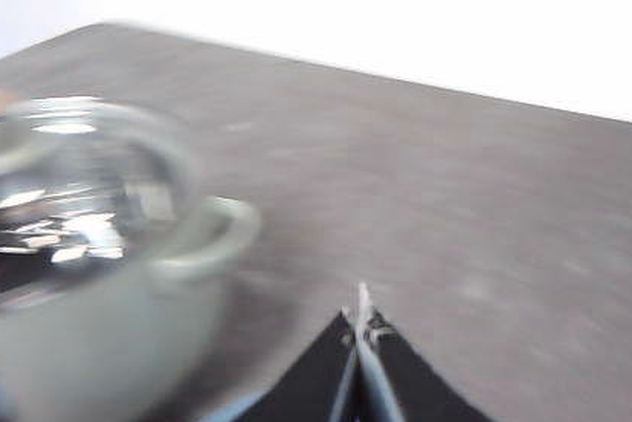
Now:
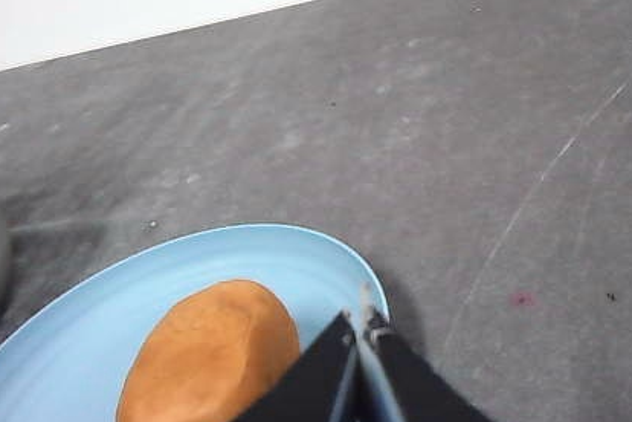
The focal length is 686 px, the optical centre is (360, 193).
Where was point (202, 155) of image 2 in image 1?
[395, 262]
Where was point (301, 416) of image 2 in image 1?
on the gripper
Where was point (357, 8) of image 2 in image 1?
[581, 142]
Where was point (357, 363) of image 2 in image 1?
on the gripper
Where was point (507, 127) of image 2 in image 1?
out of view
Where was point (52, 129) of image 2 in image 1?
[275, 153]
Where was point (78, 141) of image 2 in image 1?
[294, 182]
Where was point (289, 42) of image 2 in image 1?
[505, 154]
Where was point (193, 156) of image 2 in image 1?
[387, 260]
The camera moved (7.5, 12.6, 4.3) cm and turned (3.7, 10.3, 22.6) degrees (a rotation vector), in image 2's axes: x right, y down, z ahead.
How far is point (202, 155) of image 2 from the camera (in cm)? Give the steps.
Match in image 1: (395, 262)
Lens distortion: small
Without the rotation = (395, 262) rotated by (-3.7, -10.3, -22.6) degrees = (307, 312)
Disparity in y = 312 - 155 = 157 px
Pixels from centre = 312 - 193 = 119 px
Depth = (focal length · move down - pixels from centre · move ahead) / disparity = (686 · 12.6 - 119 · 4.3) / 157 = (8643.6 - 511.7) / 157 = 8131.9 / 157 = 51.8 cm
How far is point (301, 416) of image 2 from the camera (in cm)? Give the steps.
Match in image 1: it moves with the camera, so can't triangulate
Depth by eye ≈ 8.8 cm
